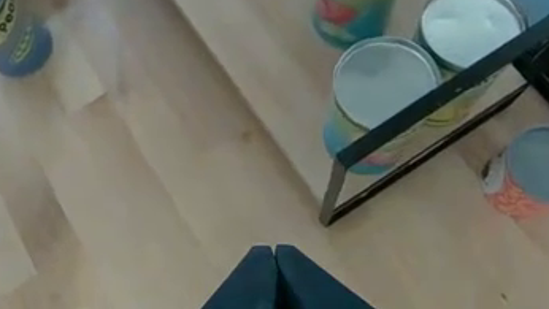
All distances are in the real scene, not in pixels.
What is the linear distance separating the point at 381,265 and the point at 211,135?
7.59 inches

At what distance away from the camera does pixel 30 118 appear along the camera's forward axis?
1.636ft

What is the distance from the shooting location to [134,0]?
21.23 inches

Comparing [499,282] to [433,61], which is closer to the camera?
[433,61]

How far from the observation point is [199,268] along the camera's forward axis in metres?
0.446

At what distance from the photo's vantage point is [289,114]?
44.2 centimetres

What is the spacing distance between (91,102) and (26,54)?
0.260 ft

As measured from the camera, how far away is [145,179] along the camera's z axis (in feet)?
1.557

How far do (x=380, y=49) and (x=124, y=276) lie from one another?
0.286m

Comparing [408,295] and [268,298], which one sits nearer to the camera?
[268,298]

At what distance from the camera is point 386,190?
0.465 meters

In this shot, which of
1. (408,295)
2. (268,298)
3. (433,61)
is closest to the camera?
(268,298)

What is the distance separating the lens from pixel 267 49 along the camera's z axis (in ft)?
1.518

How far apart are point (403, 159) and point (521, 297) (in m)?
0.149

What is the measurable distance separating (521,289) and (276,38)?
11.58 inches

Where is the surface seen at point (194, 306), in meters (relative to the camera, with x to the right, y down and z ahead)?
(-0.070, 0.132, 0.436)

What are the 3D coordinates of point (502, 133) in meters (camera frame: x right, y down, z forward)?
(0.201, -0.018, 0.480)

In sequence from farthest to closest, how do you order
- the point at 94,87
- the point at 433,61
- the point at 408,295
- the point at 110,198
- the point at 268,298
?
the point at 94,87 > the point at 110,198 > the point at 408,295 > the point at 433,61 > the point at 268,298

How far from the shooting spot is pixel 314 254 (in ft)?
1.470

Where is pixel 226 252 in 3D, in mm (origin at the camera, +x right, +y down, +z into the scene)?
(-44, 87, 450)

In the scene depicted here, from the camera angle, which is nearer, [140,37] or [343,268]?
[343,268]

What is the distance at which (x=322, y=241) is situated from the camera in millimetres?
452

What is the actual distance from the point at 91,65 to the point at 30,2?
11.2 centimetres
